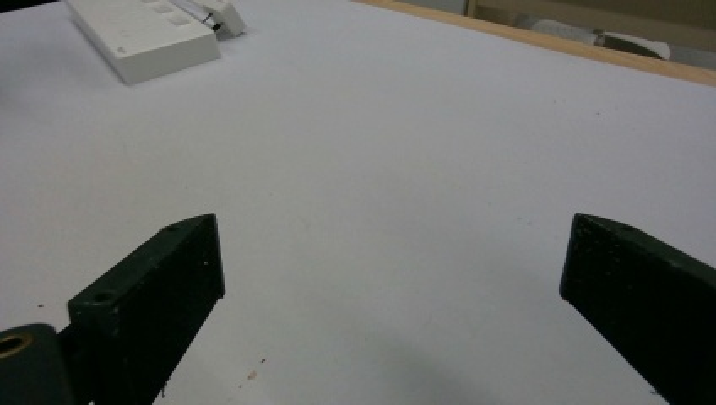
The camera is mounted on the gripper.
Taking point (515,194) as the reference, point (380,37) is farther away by 17cm.
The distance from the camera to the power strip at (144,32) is 33cm.
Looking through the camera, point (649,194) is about 21cm away.
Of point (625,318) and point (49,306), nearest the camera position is point (625,318).
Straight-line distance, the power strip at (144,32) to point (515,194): 34cm.
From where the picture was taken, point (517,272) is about 17cm away.
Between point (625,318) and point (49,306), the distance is 21cm.
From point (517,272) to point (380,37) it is 29cm.
